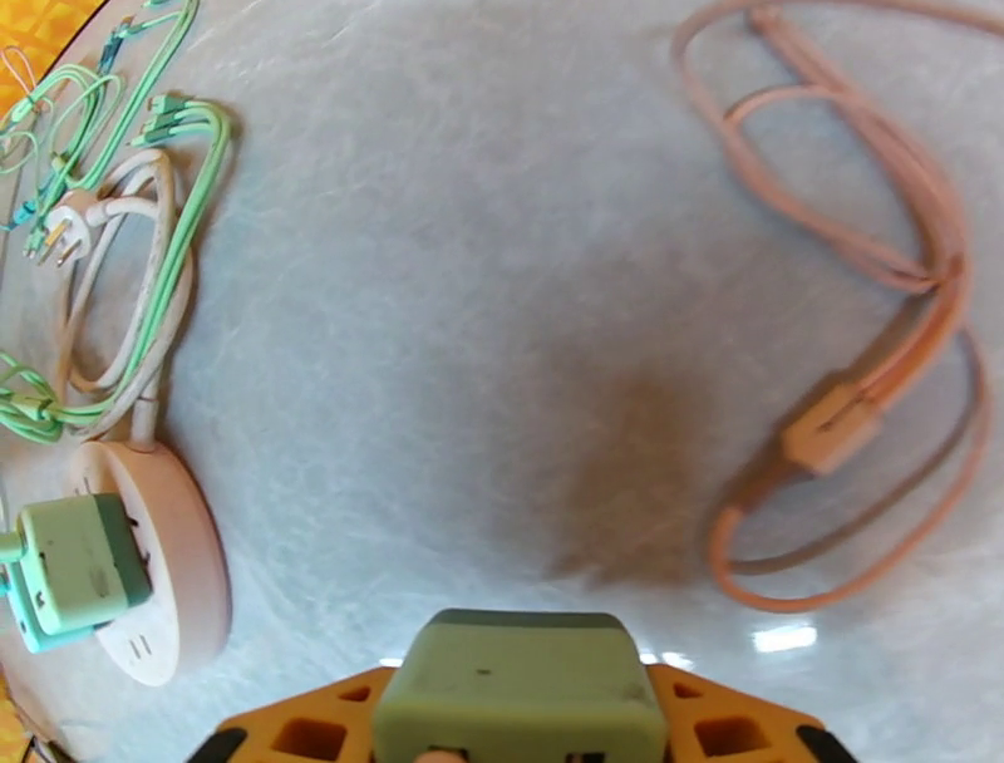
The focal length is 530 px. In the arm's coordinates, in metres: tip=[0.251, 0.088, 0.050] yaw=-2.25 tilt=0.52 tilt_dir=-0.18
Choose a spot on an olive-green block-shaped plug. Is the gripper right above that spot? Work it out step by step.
Olive-green block-shaped plug: pixel (521, 684)
Spot straight below the gripper: (573, 594)
Error right in the image ≈ 0.005 m (measured parallel to the ground, though from here the point appears left of the landing spot)
Error up in the image ≈ 0.012 m (measured parallel to the ground, though from here the point appears below the landing spot)
Image right, in the arm's axes = (cos(yaw), sin(yaw)) = (cos(-2.25), sin(-2.25)) = (-0.628, -0.778)
Image up, in the arm's axes = (-sin(yaw), cos(yaw)) = (0.778, -0.628)
Move = error right · image right + error up · image up = 0.005 · (-0.628, -0.778) + 0.012 · (0.778, -0.628) = (0.006, -0.011) m
Goal = tip + move = (0.251, 0.088) + (0.006, -0.011) = (0.257, 0.077) m
Length of the move = √(0.006² + (-0.011)²) = 0.013 m
Lined up (within 0.02 m)? 0.013 < 0.02, so yes
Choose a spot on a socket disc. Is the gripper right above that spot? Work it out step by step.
Socket disc: pixel (188, 541)
Spot straight below the gripper: (573, 594)
Error right in the image ≈ -0.128 m
Error up in the image ≈ 0.004 m
Image right, in the arm's axes = (cos(yaw), sin(yaw)) = (cos(-2.25), sin(-2.25)) = (-0.628, -0.778)
Image up, in the arm's axes = (-sin(yaw), cos(yaw)) = (0.778, -0.628)
Move = error right · image right + error up · image up = -0.128 · (-0.628, -0.778) + 0.004 · (0.778, -0.628) = (0.083, 0.097) m
Goal = tip + move = (0.251, 0.088) + (0.083, 0.097) = (0.334, 0.185) m
Length of the move = √(0.083² + 0.097²) = 0.128 m
Lined up (within 0.02 m)? 0.128 ≥ 0.02, so no
